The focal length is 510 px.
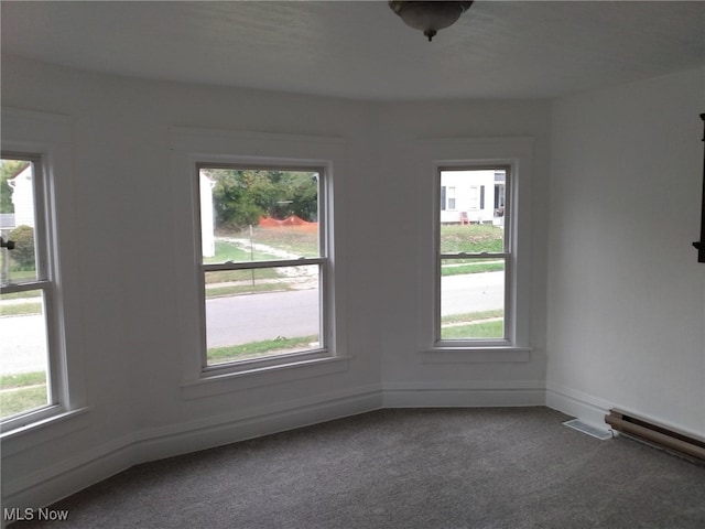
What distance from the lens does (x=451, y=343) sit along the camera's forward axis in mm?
4031

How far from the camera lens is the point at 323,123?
3.64m

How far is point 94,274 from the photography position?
2.95 meters

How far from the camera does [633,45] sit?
2.56 metres

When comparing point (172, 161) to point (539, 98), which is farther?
point (539, 98)

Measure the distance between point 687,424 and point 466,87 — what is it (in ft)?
8.26

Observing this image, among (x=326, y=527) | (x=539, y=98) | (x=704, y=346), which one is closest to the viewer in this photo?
(x=326, y=527)

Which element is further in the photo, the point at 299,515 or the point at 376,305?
the point at 376,305

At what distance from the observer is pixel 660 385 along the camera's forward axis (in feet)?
10.7

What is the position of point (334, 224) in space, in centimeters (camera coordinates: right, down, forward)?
(-13, -29, 372)

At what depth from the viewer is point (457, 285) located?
4031mm

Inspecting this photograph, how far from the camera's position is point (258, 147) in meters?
3.41

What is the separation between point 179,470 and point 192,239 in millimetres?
1417

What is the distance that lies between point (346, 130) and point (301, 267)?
1046 mm

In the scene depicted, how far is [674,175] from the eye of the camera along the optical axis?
10.2 feet

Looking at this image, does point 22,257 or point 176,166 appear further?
point 176,166

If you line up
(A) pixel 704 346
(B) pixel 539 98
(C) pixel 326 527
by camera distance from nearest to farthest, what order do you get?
(C) pixel 326 527 → (A) pixel 704 346 → (B) pixel 539 98

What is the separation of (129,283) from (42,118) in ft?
3.34

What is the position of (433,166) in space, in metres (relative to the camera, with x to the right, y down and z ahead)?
(0.61, -0.73, 3.86)

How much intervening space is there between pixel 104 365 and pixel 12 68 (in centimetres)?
166

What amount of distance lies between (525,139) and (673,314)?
1556mm

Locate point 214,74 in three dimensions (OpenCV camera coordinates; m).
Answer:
(-0.81, -1.11, 2.99)

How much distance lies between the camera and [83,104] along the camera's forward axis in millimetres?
2867
